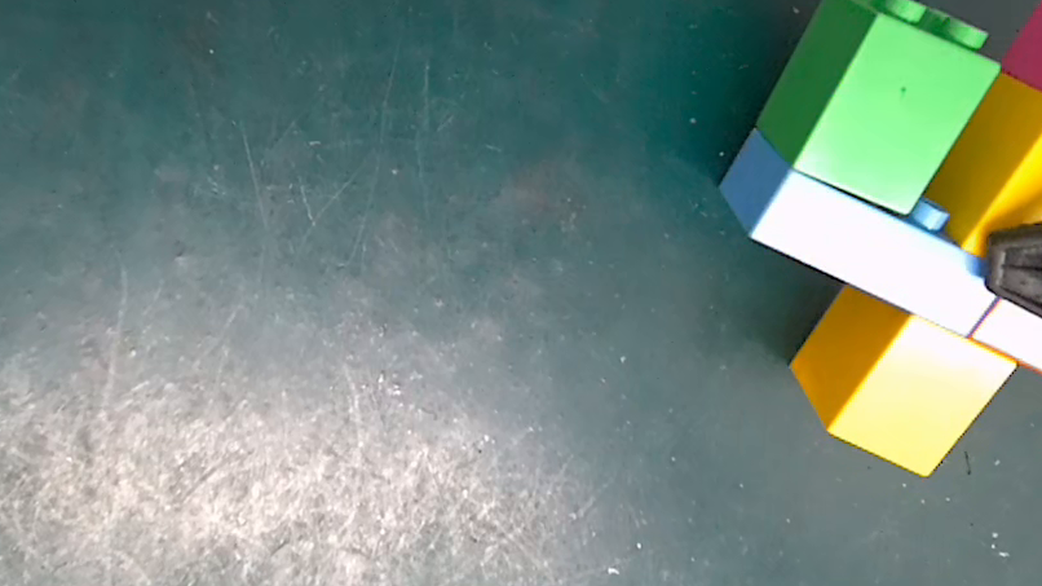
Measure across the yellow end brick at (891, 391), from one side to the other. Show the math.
Real size: about 3.7 cm
Edges: (865, 450), (924, 320)
Size in the image = sqrt((924 - 865)^2 + (450 - 320)^2) = 143 px
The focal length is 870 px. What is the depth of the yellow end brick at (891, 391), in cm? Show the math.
Distance from the camera = focal length * real size / size in the image = 870 * 3.7 / 143 = 22.5 cm
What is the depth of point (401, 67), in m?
0.210
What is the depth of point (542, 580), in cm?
24.4
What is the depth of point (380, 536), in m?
0.228
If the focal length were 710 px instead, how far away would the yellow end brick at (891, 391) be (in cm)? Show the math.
Distance from the camera = focal length * real size / size in the image = 710 * 3.7 / 143 = 18.4 cm
